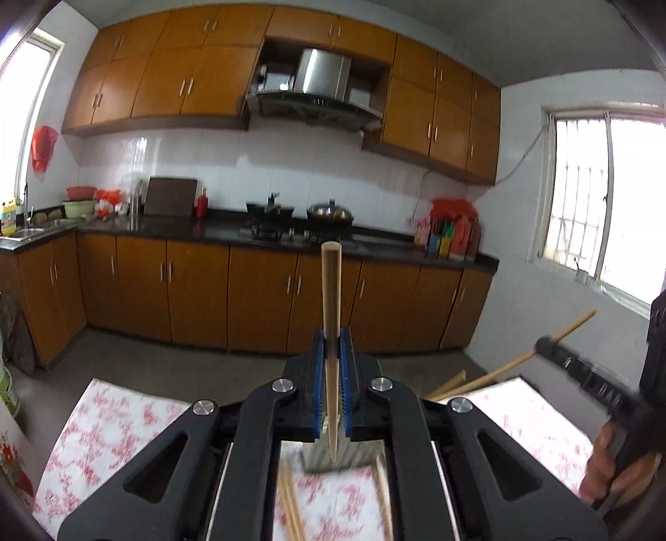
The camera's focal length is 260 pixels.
**Which is the closer of the two, the spot at (x=137, y=259) or the spot at (x=147, y=194)? Reply in plain English.**
That's the spot at (x=137, y=259).

**How far away from the viewer does the spot at (x=156, y=252) sit, in cm? No need to be exact. Reply in plain English.**
About 118 cm from the camera.

**i need the depth for the spot at (x=454, y=281)
Report lengths in cm. No need to be exact. Reply in plain English.**
Roughly 168 cm.

**the camera and the spot at (x=200, y=113) less than 200 cm apart? Write 1 for yes and 0 for no.**
1

**checking depth order, the spot at (x=181, y=298) or the spot at (x=240, y=459) nearer the camera? Reply in plain English.**
It looks like the spot at (x=240, y=459) is nearer.

